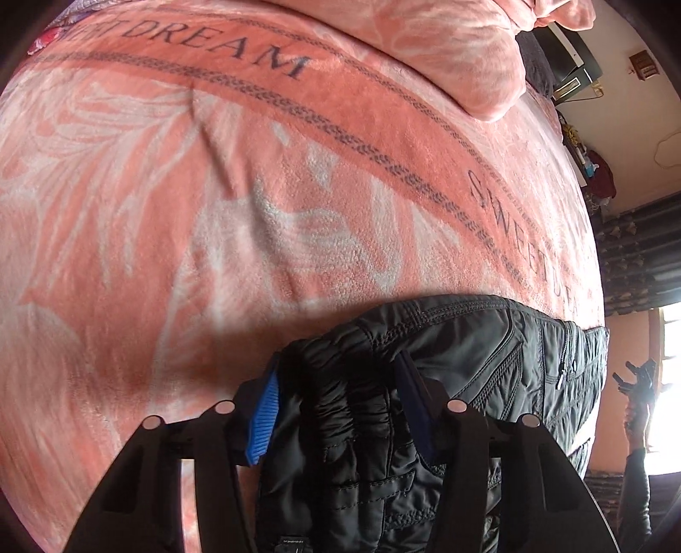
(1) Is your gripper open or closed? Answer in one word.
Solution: Open
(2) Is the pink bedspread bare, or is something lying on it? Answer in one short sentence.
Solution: The bedspread has a black garment lying on it.
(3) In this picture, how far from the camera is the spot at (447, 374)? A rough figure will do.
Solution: 131 mm
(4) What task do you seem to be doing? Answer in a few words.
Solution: Handling a black garment on a bed
